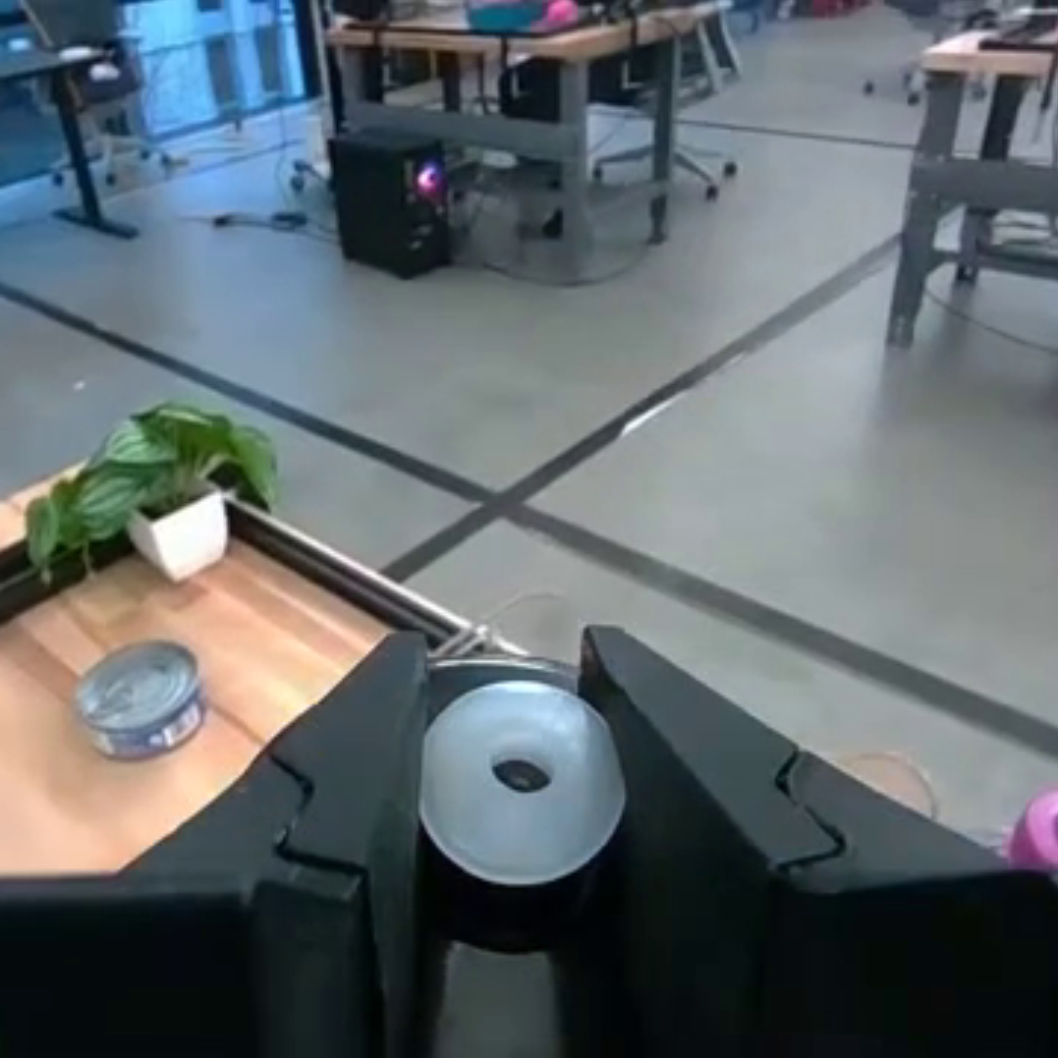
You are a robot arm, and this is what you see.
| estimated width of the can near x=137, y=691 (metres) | 0.081 |
